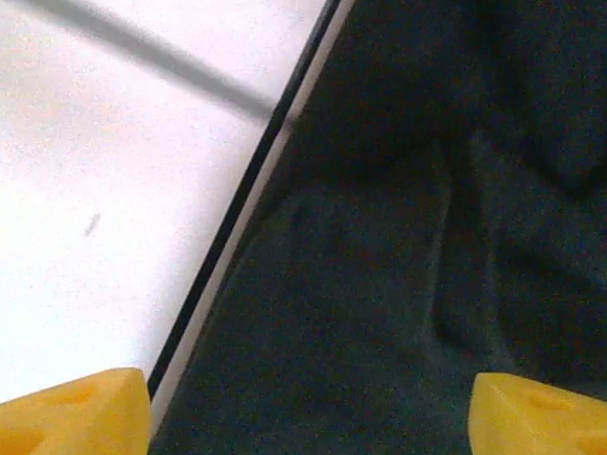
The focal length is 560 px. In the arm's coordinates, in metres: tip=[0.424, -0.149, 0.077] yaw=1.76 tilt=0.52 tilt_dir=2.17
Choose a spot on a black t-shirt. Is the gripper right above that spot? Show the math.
Black t-shirt: at (531, 208)
Spot straight below the gripper: (192, 267)
Gap right in the picture ≈ 0.105 m
Gap up in the picture ≈ 0.007 m
Picture right, in the arm's axes = (cos(yaw), sin(yaw)) = (cos(1.76), sin(1.76)) = (-0.188, 0.982)
Picture up, in the arm's axes = (-sin(yaw), cos(yaw)) = (-0.982, -0.188)
Move = gap right · picture right + gap up · picture up = 0.105 · (-0.188, 0.982) + 0.007 · (-0.982, -0.188) = (-0.027, 0.102) m
Goal = tip + move = (0.424, -0.149) + (-0.027, 0.102) = (0.397, -0.047) m
Length of the move = √((-0.027)² + 0.102²) = 0.106 m
Lined up (within 0.02 m)? 0.106 ≥ 0.02, so no
